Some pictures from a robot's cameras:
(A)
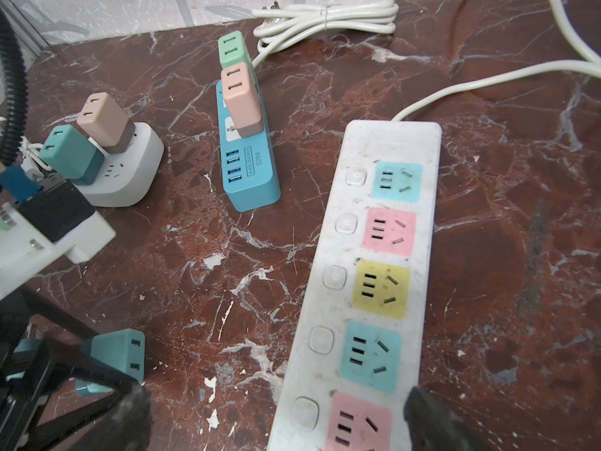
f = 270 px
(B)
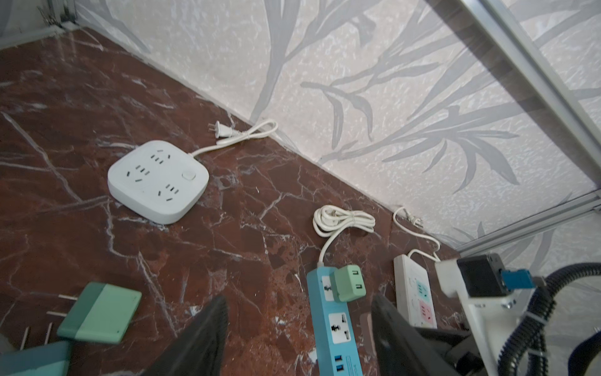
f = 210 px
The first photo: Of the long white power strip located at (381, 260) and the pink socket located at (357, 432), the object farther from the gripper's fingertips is the long white power strip.
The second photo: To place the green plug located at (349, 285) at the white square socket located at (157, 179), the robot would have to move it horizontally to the left in the image.
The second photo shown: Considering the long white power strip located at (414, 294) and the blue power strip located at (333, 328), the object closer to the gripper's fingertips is the blue power strip.
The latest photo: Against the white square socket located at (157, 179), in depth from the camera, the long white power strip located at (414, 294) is farther.
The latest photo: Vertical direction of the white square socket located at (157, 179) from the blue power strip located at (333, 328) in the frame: up
